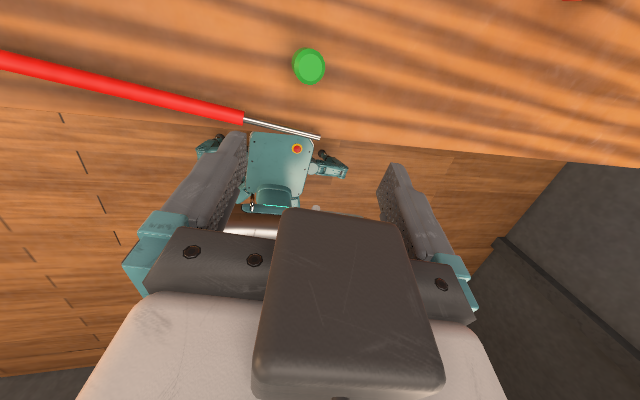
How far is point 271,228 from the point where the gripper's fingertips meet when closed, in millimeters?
259

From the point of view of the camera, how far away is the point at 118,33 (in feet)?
0.88

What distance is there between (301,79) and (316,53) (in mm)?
34

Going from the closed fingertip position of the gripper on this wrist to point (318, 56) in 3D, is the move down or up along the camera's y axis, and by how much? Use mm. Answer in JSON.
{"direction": "up", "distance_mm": 153}

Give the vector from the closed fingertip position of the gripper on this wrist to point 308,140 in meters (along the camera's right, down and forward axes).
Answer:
(-0.049, -0.238, 0.840)

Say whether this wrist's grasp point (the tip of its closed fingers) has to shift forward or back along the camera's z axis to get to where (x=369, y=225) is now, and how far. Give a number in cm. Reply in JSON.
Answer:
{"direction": "back", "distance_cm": 9.9}

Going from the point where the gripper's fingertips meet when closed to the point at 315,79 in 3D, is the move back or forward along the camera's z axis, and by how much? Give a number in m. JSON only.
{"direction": "forward", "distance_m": 0.136}

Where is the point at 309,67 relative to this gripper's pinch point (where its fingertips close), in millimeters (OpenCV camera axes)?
(-11, -141, 127)

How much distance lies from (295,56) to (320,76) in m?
0.04

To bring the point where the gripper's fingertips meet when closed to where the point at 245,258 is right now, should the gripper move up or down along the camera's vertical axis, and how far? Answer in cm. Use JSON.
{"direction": "down", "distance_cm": 4.1}

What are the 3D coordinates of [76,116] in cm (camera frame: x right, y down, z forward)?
(-108.8, -37.3, 101.4)

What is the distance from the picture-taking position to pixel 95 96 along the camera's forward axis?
29.9 cm

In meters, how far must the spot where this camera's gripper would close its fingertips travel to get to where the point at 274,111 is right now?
0.23

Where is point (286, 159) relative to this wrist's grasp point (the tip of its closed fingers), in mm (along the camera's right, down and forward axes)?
(-150, -160, 873)

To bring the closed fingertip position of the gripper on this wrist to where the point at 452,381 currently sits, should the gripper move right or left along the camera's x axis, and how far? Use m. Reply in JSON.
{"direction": "right", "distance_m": 0.034}

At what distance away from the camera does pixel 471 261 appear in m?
2.35

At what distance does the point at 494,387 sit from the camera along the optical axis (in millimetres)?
55

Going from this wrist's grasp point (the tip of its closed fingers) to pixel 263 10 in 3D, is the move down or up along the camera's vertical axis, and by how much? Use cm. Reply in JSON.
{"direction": "up", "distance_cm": 21.0}

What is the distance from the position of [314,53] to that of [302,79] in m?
0.03

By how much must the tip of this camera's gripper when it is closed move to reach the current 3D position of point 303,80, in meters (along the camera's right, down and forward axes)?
(-0.019, -0.130, 0.136)
